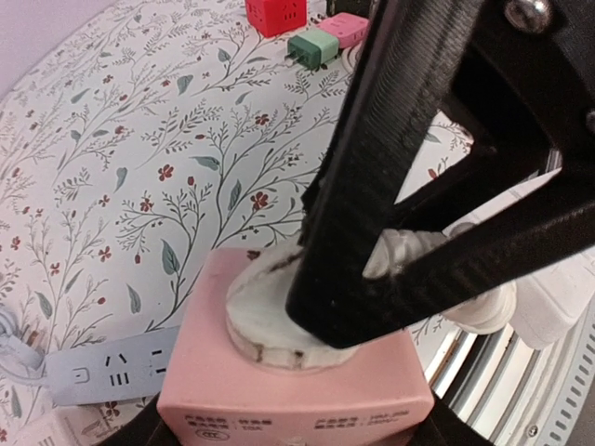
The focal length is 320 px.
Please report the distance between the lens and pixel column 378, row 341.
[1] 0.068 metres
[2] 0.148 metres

1

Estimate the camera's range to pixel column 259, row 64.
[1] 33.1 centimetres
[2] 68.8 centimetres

1

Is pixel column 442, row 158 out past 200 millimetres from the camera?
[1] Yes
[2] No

1

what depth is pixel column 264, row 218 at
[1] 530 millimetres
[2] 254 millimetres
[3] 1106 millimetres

2

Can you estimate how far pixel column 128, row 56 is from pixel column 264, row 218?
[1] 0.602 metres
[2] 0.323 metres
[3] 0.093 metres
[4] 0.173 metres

2

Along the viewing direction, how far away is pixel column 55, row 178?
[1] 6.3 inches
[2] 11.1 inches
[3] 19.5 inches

2

